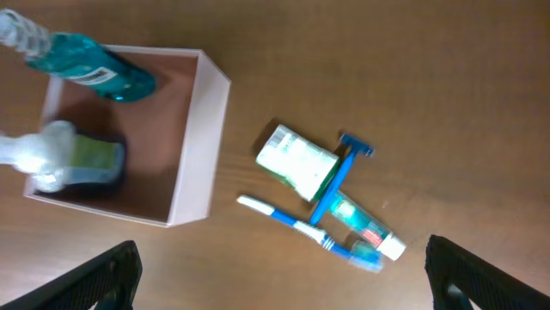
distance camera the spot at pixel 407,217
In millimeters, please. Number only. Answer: 326
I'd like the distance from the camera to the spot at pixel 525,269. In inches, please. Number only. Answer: 11.7
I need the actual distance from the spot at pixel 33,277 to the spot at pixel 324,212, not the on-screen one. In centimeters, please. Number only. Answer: 44.6
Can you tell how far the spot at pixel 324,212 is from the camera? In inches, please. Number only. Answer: 12.7
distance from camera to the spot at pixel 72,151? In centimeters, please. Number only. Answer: 31.5
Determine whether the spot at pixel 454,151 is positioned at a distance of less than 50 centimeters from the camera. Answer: Yes.
